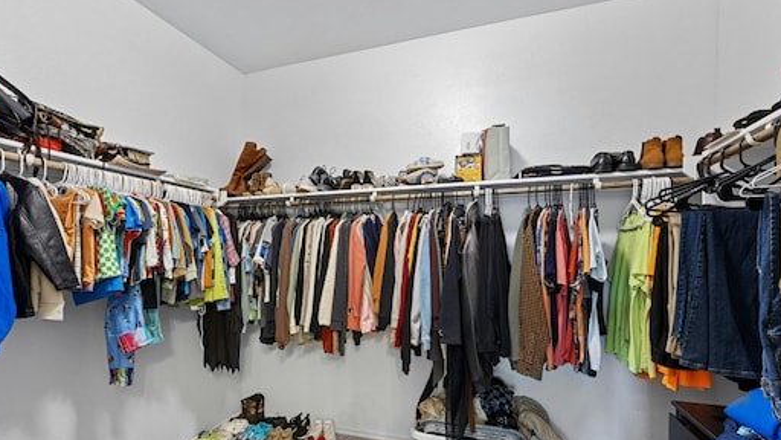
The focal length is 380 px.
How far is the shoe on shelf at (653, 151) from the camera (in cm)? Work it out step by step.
Edge pixels: (652, 137), (652, 169)
Actual size across the line of sight ~ 16.0 cm
Size in the image = 169 - 137 = 32 px
Distance from the camera = focal length * actual size / size in the image = 380 * 16.0 / 32 = 190.0 cm
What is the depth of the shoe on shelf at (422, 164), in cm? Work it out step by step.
Edge pixels: (405, 166), (444, 163)
Actual size across the line of sight ~ 23.9 cm
Size in the image = sqrt((444 - 405)**2 + (166 - 163)**2) = 39 px
Distance from the camera = focal length * actual size / size in the image = 380 * 23.9 / 39 = 232.9 cm
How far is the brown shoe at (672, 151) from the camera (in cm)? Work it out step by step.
Edge pixels: (673, 136), (674, 168)
Actual size across the line of sight ~ 16.0 cm
Size in the image = sqrt((674 - 673)**2 + (168 - 136)**2) = 32 px
Distance from the camera = focal length * actual size / size in the image = 380 * 16.0 / 32 = 190.0 cm
